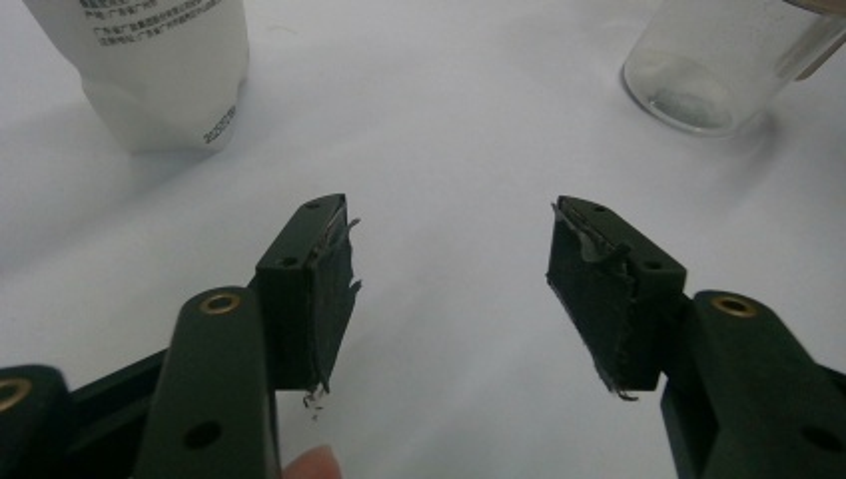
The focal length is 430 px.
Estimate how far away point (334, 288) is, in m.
0.090
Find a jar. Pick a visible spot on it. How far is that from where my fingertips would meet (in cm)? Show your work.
Where the fingertips would meet: at (442, 220), depth: about 10.8 cm
Jar: at (719, 60), depth: about 21.6 cm
Forward = object depth - fingertip depth = 21.6 - 10.8 = 10.8 cm
Right of the fingertips: about 14.4 cm
Down from the fingertips: about -8.5 cm
Total distance = sqrt(forward^2 + right^2 + down^2) = sqrt(10.8^2 + 14.4^2 + (-8.5)^2) = 19.9 cm
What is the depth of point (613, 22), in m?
0.310
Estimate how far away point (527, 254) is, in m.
0.178
